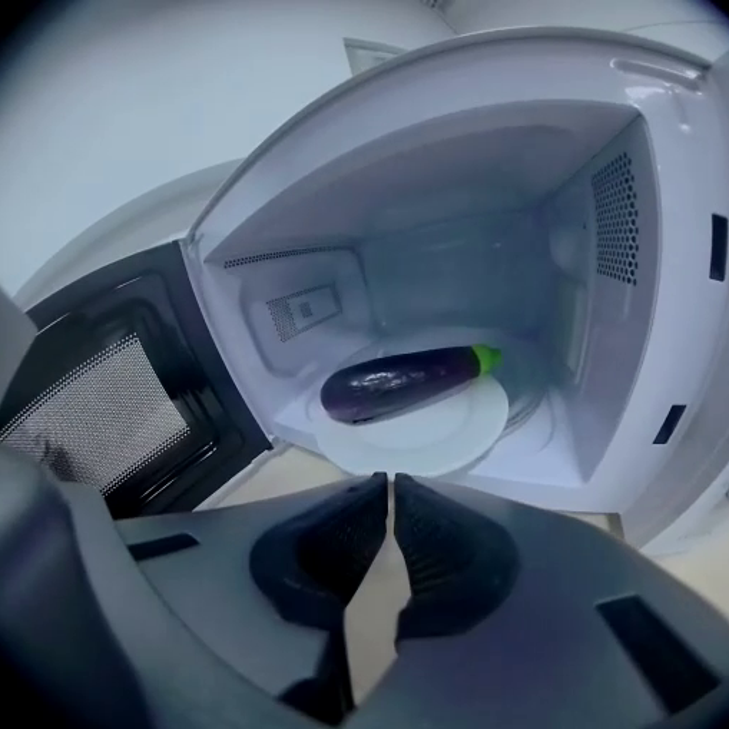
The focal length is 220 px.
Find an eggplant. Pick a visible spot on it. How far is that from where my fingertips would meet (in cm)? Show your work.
Where the fingertips would meet: at (377, 468), depth: about 10.7 cm
Eggplant: at (388, 385), depth: about 16.8 cm
Ahead = object depth - fingertip depth = 16.8 - 10.7 = 6.1 cm
Right of the fingertips: about 0.5 cm
Down from the fingertips: about -3.8 cm
Distance = sqrt(ahead^2 + right^2 + down^2) = sqrt(6.1^2 + 0.5^2 + (-3.8)^2) = 7.2 cm
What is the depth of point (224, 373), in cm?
18.8
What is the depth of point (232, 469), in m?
0.20
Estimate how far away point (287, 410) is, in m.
0.24
